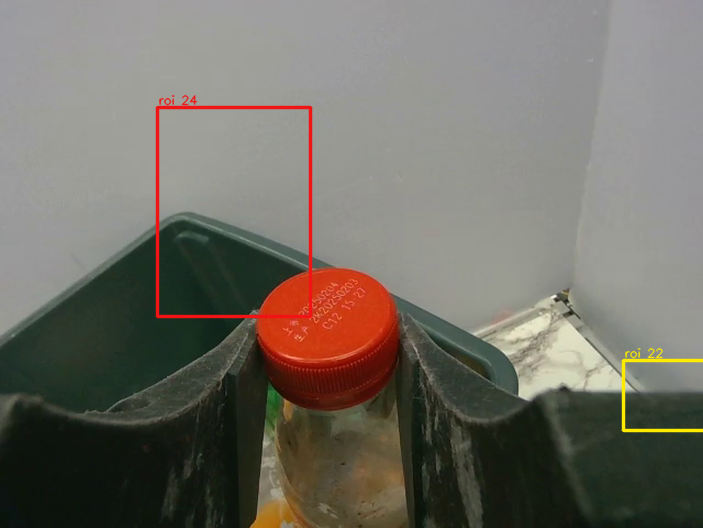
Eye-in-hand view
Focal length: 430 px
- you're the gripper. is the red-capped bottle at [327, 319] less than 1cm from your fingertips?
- No
